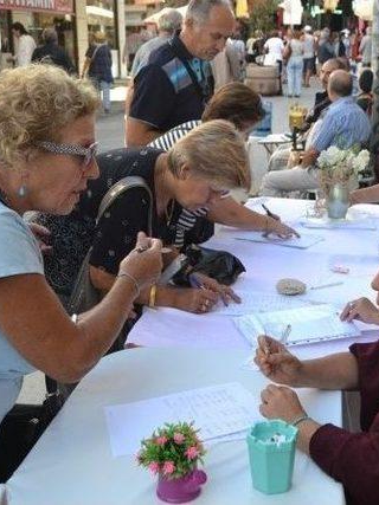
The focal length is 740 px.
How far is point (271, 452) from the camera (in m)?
1.487
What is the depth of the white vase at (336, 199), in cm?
396.3
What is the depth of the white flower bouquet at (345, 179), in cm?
393.8
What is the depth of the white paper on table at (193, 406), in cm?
181.3
